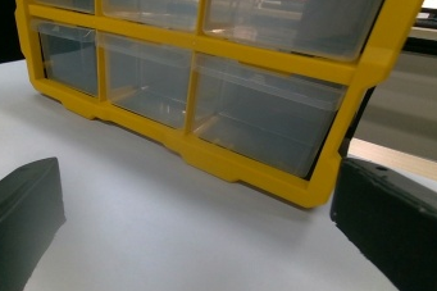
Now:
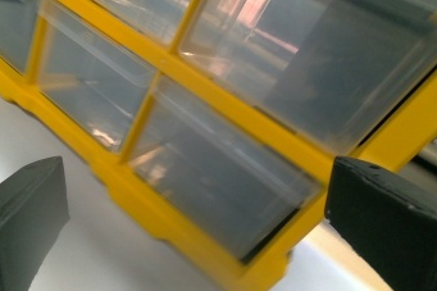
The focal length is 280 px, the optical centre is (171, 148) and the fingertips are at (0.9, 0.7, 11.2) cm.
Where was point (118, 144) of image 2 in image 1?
[180, 121]
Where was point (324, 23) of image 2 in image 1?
out of view
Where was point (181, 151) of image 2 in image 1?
[232, 116]
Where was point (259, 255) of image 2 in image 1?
[316, 164]
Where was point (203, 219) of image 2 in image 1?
[265, 156]
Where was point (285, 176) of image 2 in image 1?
[315, 93]
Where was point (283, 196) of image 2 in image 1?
[320, 108]
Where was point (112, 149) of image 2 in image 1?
[176, 126]
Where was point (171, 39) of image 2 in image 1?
[194, 25]
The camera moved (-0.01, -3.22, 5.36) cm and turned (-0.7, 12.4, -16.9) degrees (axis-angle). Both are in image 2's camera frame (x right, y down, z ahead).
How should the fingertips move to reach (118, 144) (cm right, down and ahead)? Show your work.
Match in image 1: (180, 121)
Lens distortion: small
Without the rotation = (180, 121) rotated by (0.7, -12.4, 16.9) degrees = (128, 112)
Shift in y = 112 − 144 = -32 px
Pixels from centre = 112 − 148 = -36 px
Depth = (focal length × move down − pixels from centre × move ahead) ÷ shift = (280 × (-3.22) − (-36) × 5.36) ÷ (-32) = (-901.6 − (-192.96)) ÷ (-32) = -708.64 ÷ (-32) = 22.1 cm
Right of the camera = (x − centre x) × depth ÷ focal length = (118 − 171) × 22.1 ÷ 280 = -4.2 cm
Down from the camera = (y − centre y) × depth ÷ focal length = (144 − 148) × 22.1 ÷ 280 = -0.3 cm
Offset = (right, down, depth) − fingertips = (-4.2, -0.3, 22.1) − (0.9, 0.7, 11.2) = (-5.1, -1.0, 10.9) cm
Is that point where the fingertips would close? no
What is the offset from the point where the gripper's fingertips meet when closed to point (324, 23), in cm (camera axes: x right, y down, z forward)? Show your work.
Match in image 1: out of view, so can't triangulate
Estimated depth ≈ 13.6 cm
Right of the camera ≈ 7.6 cm
Down from the camera ≈ -6.1 cm
Offset = (right, down, depth) − fingertips = (7.6, -6.1, 13.6) − (0.9, 0.7, 11.2) = (6.7, -6.8, 2.4) cm
Is that point where the fingertips would close? no
